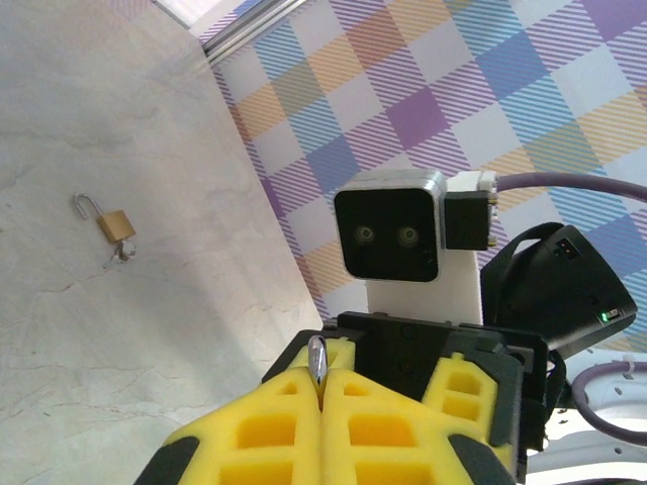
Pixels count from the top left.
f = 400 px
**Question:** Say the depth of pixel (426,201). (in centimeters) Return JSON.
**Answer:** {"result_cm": 14.5}

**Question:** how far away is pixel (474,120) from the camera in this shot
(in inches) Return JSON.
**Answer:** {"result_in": 27.2}

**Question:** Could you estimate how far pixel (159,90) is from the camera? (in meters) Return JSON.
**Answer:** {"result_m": 0.528}

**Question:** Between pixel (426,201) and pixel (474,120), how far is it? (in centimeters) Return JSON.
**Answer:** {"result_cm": 62.8}

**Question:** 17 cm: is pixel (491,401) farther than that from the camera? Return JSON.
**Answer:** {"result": false}

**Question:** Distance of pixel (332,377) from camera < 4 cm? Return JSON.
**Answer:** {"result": false}

